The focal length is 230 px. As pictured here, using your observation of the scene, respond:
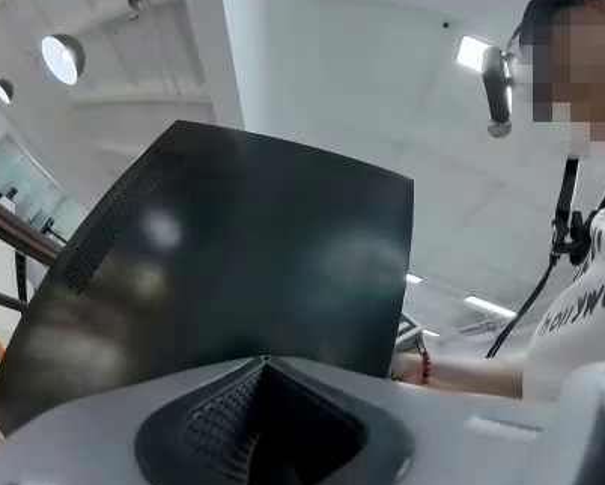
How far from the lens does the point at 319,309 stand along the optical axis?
16.9 cm

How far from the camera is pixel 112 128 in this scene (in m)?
3.258

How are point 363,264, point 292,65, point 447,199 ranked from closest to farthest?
point 363,264
point 292,65
point 447,199

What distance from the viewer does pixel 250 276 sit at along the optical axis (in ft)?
0.553

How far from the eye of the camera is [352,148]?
2.955m

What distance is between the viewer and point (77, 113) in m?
2.955

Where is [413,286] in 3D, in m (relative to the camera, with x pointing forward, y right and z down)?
(5.289, 2.709, 1.058)

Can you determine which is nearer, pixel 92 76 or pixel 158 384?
pixel 158 384

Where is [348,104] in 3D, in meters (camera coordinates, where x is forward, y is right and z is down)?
(2.453, 0.570, -1.612)

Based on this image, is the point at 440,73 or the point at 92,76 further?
the point at 92,76

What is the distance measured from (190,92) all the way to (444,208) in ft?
13.121

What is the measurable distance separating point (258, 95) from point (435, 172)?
99.84 inches

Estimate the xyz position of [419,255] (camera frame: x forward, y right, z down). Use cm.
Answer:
(434.3, 232.6, 24.2)

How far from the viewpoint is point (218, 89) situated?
43.48 inches

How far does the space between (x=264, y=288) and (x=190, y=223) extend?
0.084 m

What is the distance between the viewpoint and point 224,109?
3.990ft

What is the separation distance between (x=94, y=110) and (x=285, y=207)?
5376 mm

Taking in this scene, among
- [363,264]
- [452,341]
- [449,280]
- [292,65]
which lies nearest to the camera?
[363,264]

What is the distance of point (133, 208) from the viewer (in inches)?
6.75

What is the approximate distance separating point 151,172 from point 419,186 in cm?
350.9

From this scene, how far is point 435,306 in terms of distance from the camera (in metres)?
5.586

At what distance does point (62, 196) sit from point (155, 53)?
494.3cm
